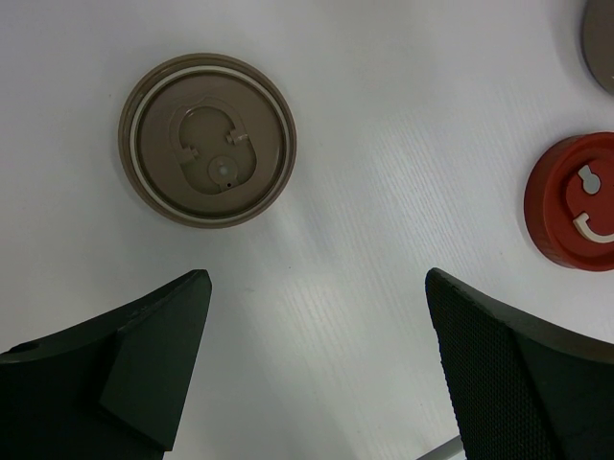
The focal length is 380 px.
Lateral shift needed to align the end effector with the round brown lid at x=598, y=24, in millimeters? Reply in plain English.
Measured left/right from the fingertips, the round brown lid at x=598, y=24 sits 221 mm to the right.

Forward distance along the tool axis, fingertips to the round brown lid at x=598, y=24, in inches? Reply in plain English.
Only counting the approach direction, the round brown lid at x=598, y=24 is forward of the fingertip plane by 9.1 in.

